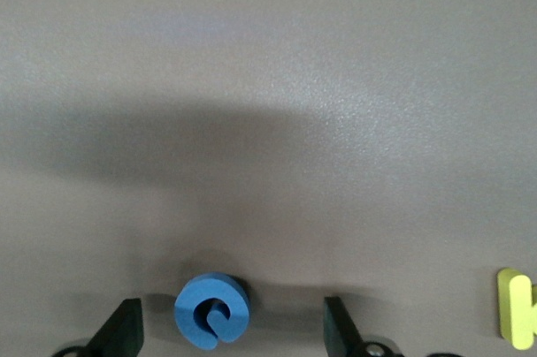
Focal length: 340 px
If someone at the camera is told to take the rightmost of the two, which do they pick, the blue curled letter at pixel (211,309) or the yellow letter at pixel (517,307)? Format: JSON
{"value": "the yellow letter"}
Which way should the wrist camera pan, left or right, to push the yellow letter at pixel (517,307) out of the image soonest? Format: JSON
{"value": "left"}
